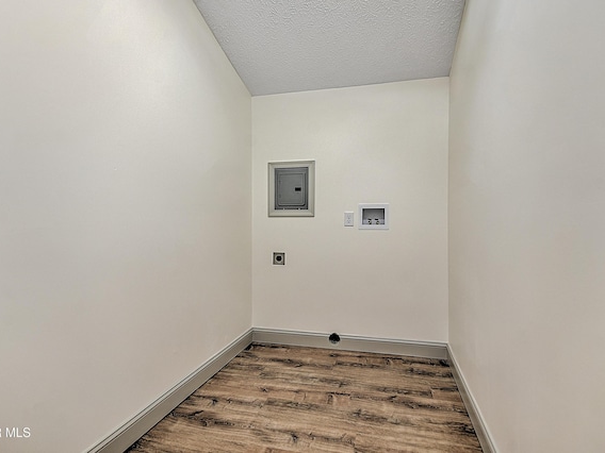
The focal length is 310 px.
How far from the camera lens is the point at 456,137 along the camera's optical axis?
2.00 m

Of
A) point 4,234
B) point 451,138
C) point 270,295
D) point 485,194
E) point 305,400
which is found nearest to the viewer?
point 4,234

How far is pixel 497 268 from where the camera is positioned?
45.2 inches

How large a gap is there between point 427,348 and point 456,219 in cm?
104

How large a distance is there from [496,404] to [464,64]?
1.72m

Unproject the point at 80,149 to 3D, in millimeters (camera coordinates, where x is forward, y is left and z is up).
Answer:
(1233, 850, 296)

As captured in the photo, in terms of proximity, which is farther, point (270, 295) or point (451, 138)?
point (270, 295)

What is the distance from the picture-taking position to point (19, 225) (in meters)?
1.04

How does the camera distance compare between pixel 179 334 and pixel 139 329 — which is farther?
pixel 179 334

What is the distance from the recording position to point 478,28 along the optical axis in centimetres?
142

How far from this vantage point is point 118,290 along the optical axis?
1.41 m

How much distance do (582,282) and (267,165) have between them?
234cm

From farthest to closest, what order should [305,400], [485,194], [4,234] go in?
[305,400]
[485,194]
[4,234]

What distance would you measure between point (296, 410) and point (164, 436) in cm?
65

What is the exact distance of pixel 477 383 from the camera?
4.72 feet

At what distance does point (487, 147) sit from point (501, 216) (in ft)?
1.20

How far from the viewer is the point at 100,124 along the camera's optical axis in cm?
131

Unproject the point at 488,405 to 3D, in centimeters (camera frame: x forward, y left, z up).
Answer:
(127, -79, -76)

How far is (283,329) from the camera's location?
8.74ft

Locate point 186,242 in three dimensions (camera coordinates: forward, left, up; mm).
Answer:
(1877, 683, -99)

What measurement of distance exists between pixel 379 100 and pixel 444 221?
3.55 feet

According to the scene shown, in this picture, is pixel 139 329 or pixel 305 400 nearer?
pixel 139 329

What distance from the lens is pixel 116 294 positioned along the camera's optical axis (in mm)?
1398
